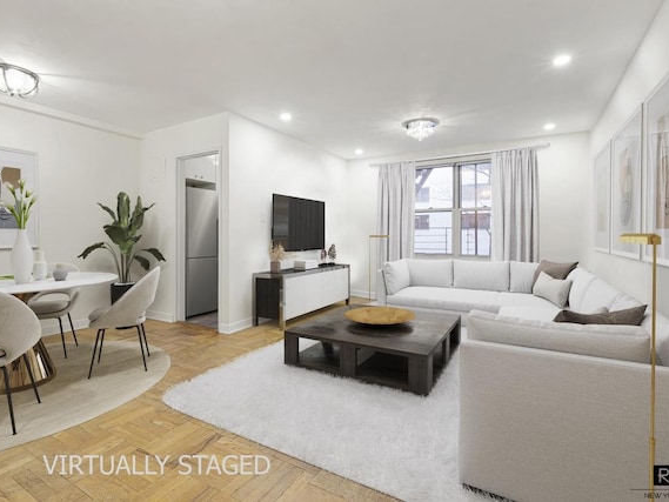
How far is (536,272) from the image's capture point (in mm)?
4304

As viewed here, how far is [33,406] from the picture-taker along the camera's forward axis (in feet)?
7.22

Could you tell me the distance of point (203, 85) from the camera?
3.23m

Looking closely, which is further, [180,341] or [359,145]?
[359,145]

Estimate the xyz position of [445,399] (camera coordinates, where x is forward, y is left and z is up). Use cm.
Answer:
(231, -72, -97)

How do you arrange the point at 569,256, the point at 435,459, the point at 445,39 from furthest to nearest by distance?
the point at 569,256 → the point at 445,39 → the point at 435,459

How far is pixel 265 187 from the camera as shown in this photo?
4.49 metres

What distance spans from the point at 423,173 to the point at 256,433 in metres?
5.07

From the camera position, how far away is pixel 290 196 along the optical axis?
16.1ft

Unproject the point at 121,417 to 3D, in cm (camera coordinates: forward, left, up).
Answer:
(209, 130, -101)

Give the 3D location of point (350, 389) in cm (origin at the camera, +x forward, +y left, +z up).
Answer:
(243, -11, -96)

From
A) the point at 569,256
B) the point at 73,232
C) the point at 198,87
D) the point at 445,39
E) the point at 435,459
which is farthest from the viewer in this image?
the point at 569,256

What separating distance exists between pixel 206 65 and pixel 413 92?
6.29ft

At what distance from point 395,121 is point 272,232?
82.2 inches

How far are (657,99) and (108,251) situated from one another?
17.8 ft

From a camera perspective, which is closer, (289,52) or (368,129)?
(289,52)

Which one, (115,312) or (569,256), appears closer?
(115,312)

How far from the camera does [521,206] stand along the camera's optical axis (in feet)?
16.5

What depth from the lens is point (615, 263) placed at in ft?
10.6

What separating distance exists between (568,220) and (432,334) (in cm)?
342

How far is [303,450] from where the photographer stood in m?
1.77

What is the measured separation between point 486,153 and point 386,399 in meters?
4.31

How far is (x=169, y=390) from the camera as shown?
2455 millimetres
